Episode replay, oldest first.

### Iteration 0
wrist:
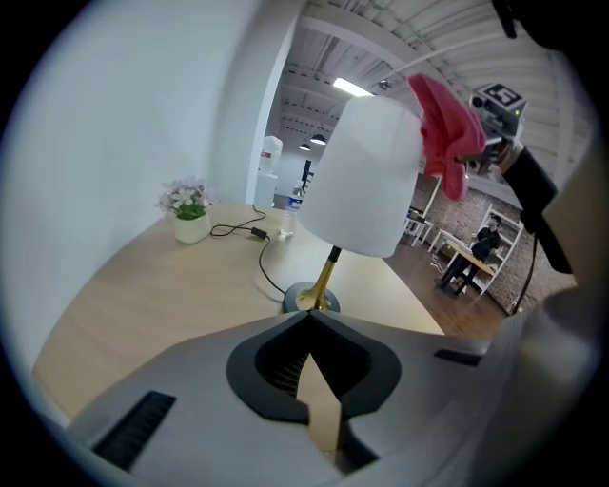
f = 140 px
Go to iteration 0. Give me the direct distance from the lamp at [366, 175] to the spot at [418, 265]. 339.0 centimeters.

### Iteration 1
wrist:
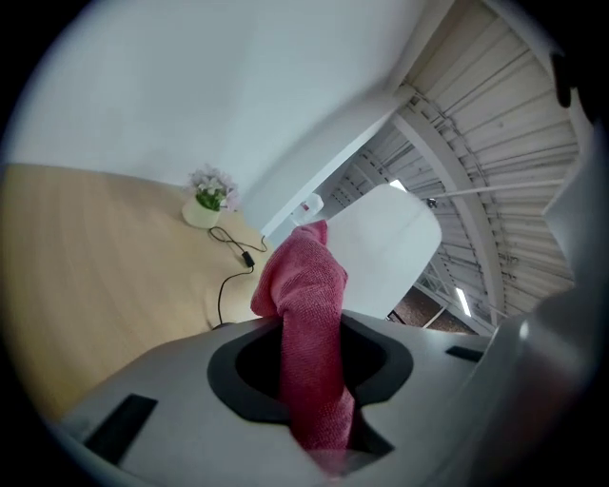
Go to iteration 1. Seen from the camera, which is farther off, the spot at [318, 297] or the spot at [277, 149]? The spot at [277, 149].

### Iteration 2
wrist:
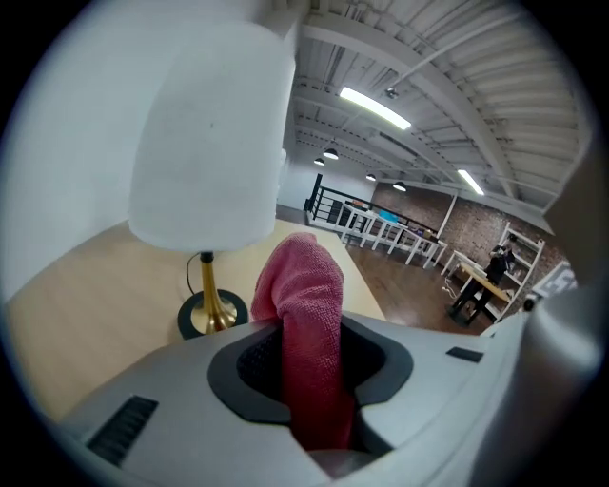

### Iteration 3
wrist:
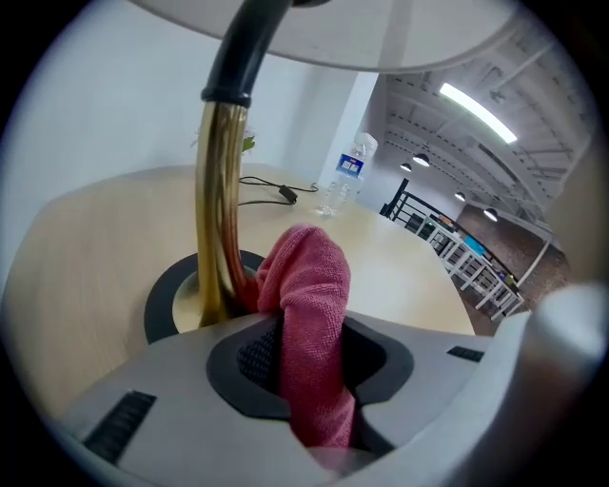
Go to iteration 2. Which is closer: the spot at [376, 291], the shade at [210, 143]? The shade at [210, 143].
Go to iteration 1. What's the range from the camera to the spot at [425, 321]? 363.8 centimeters.
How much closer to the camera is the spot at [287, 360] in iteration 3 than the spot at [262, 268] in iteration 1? 50.0 centimeters.
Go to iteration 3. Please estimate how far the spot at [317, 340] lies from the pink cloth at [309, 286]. 3.5 centimeters.
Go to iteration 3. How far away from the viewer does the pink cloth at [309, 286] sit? 9.5 centimeters.
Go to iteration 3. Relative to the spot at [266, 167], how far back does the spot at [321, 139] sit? 21.5 centimeters.
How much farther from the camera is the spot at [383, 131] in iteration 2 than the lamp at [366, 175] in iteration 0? 253.2 centimeters.
